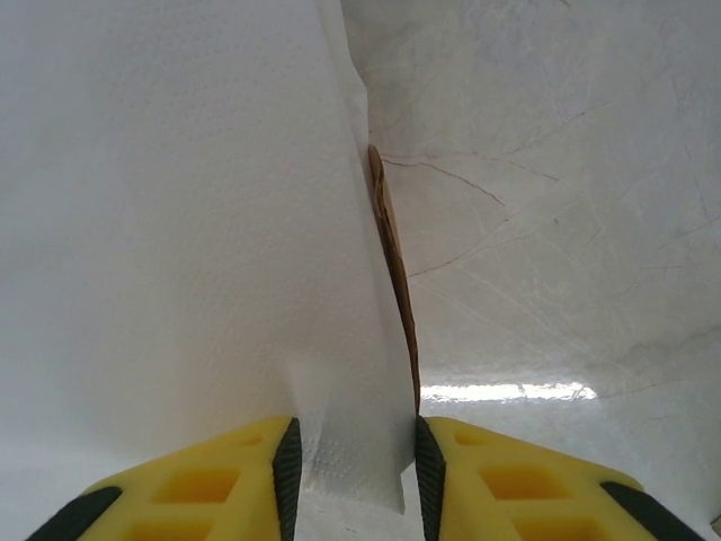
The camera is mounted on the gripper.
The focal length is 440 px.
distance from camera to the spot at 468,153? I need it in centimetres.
~13.0cm
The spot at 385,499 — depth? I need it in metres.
~0.101m
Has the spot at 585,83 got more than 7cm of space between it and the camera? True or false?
true
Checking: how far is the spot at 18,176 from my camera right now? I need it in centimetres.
~13.1cm
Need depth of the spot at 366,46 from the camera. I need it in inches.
~4.7in
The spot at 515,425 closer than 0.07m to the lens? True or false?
false
